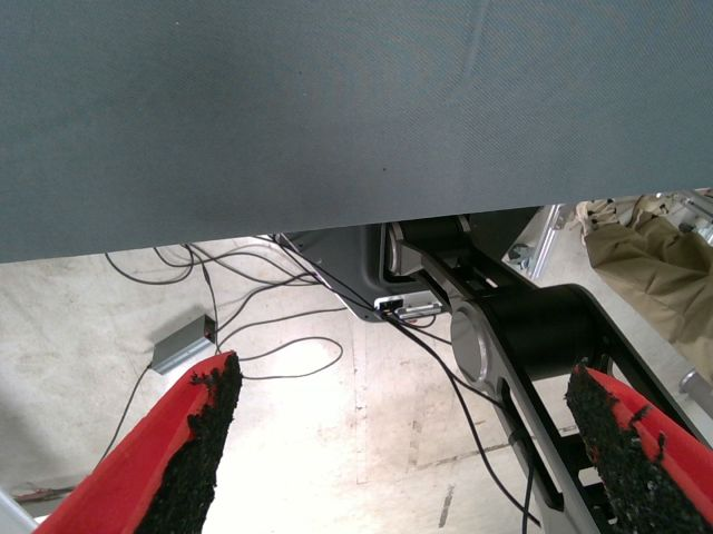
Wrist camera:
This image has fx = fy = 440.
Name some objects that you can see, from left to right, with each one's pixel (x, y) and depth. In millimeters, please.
- gray metal box: [185, 343]; 1331 mm
- khaki fabric: [665, 274]; 1194 mm

